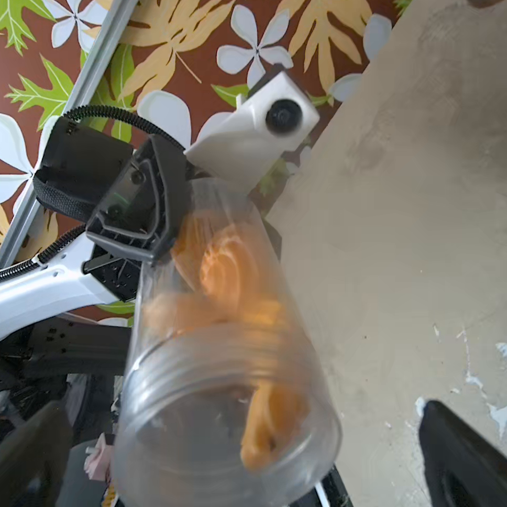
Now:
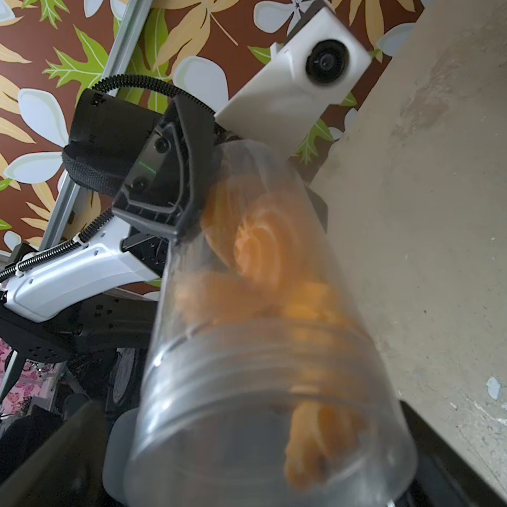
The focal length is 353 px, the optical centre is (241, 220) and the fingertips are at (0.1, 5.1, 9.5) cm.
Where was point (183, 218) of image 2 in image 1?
[159, 244]
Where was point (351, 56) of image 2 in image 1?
[303, 113]
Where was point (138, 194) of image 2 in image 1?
[112, 220]
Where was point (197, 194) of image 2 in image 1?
[172, 223]
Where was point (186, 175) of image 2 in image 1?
[162, 206]
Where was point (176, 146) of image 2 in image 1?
[152, 180]
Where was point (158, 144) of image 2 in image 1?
[134, 176]
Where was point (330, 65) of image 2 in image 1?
[286, 119]
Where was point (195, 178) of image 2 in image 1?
[170, 209]
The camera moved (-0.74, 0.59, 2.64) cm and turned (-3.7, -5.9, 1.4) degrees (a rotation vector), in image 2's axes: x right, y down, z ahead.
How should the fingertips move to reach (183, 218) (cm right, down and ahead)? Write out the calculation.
In image 1: (159, 244)
Lens distortion: small, but non-square pixels can throw off triangulation
Estimated depth ≈ 13.0 cm
Right of the camera = (x - centre x) * depth / focal length = (183 - 241) * 13.0 / 353 = -2.1 cm
Down from the camera = (y - centre y) * depth / focal length = (218 - 220) * 13.0 / 353 = -0.1 cm
From the fingertips = (right, down, depth) - fingertips = (-2.1, -0.1, 13.0) - (0.1, 5.1, 9.5) = (-2.2, -5.2, 3.5) cm
If I closed now, would that point be between the fingertips? no
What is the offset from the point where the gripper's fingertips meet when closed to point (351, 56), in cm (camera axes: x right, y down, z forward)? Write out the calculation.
In image 1: (303, 113)
Lens distortion: small, but non-square pixels can throw off triangulation
Estimated depth ≈ 17.3 cm
Right of the camera ≈ 5.4 cm
Down from the camera ≈ -7.5 cm
From the fingertips = (right, down, depth) - fingertips = (5.4, -7.5, 17.3) - (0.1, 5.1, 9.5) = (5.3, -12.6, 7.8) cm
If I closed now, would that point be between the fingertips? no
